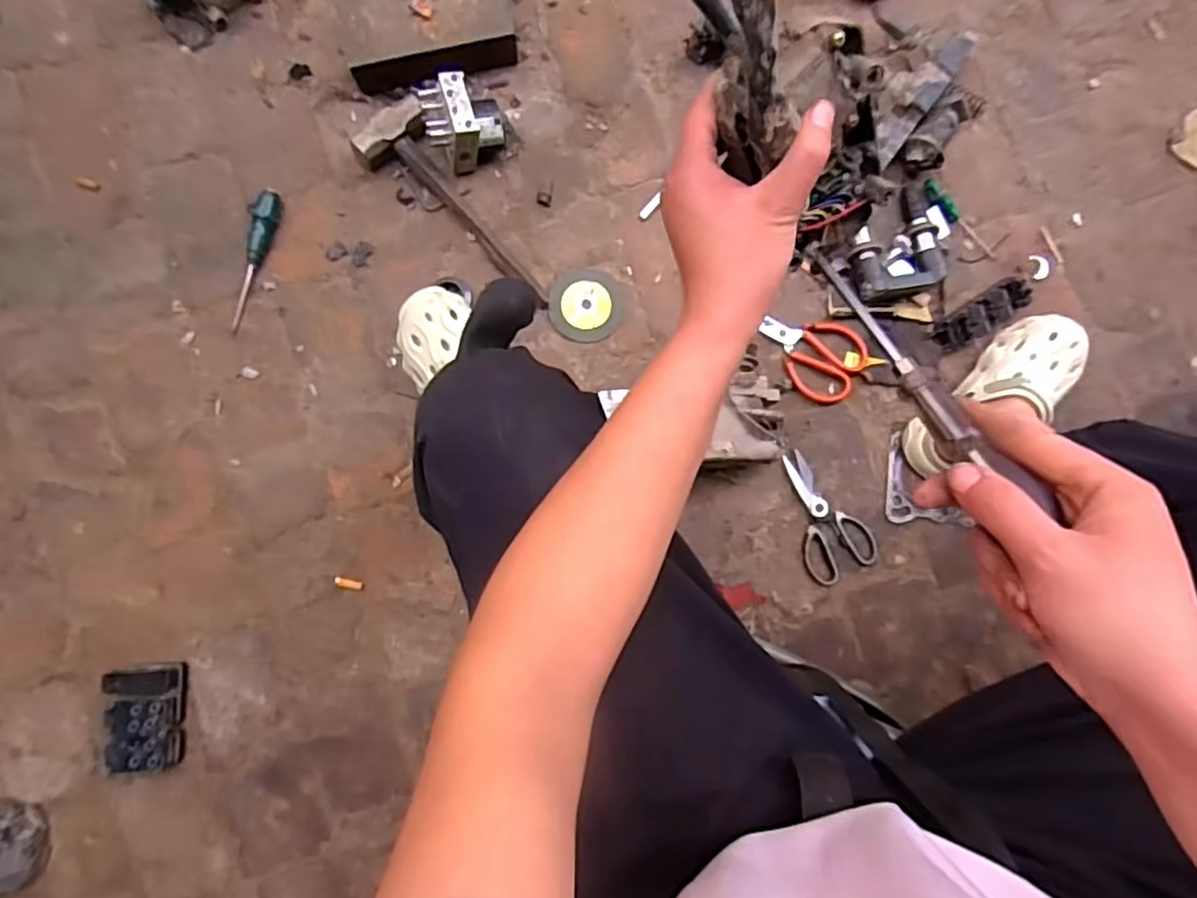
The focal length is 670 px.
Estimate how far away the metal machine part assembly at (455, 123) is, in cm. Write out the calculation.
Edges: (437, 75), (498, 152)
Actual size across the line of sight ~ 12.8 cm
Size in pixels = sqrt((498 - 437)**2 + (152 - 75)**2) = 98 px
Distance from the camera = focal length * actual size / size in pixels = 670 * 12.8 / 98 = 87.5 cm
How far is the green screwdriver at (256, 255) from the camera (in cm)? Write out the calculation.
Edges: (258, 194), (237, 332)
Actual size across the line of sight ~ 18.3 cm
Size in pixels = sqrt((258 - 237)**2 + (332 - 194)**2) = 140 px
Distance from the camera = focal length * actual size / size in pixels = 670 * 18.3 / 140 = 87.6 cm
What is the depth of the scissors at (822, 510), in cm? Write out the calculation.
Edges: (781, 457), (839, 578)
Actual size across the line of sight ~ 17.7 cm
Size in pixels = sqrt((839 - 781)**2 + (578 - 457)**2) = 134 px
Distance from the camera = focal length * actual size / size in pixels = 670 * 17.7 / 134 = 88.5 cm
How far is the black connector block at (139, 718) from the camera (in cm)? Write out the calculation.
Edges: (144, 664), (144, 773)
Actual size across the line of sight ~ 13.1 cm
Size in pixels = 773 - 664 = 109 px
Distance from the camera = focal length * actual size / size in pixels = 670 * 13.1 / 109 = 80.5 cm
